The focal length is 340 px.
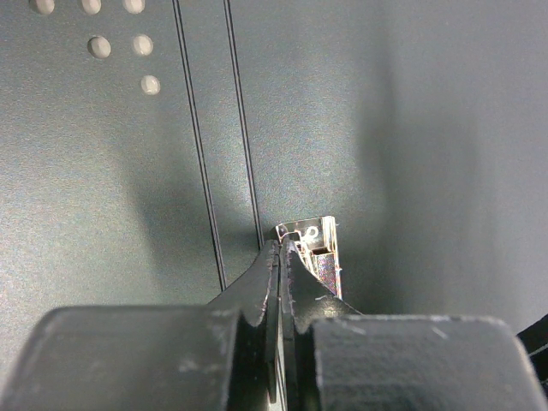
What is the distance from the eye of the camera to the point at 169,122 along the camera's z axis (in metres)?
0.14

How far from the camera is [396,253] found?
17.2 centimetres

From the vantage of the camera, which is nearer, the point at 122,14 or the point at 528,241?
the point at 122,14

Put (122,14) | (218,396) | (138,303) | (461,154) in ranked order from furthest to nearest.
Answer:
(461,154) > (138,303) > (122,14) > (218,396)

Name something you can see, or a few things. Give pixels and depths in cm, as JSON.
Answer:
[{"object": "shiny metal spring clip", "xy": [310, 247], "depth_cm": 15.8}]

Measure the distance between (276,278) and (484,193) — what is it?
14.0cm

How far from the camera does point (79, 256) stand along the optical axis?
13.7 cm

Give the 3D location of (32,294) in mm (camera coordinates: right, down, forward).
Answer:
(-99, 36, 135)

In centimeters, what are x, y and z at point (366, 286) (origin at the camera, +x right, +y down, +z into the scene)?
(4.6, 4.1, 17.0)

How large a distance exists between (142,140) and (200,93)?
0.03m

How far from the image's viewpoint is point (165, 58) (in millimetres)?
131

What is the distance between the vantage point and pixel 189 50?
132mm

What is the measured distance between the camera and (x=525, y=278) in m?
0.20

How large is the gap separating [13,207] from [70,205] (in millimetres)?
20

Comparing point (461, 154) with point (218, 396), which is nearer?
point (218, 396)

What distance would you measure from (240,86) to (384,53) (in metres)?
0.07

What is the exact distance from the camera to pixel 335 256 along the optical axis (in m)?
0.16

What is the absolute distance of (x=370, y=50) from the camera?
0.15 m
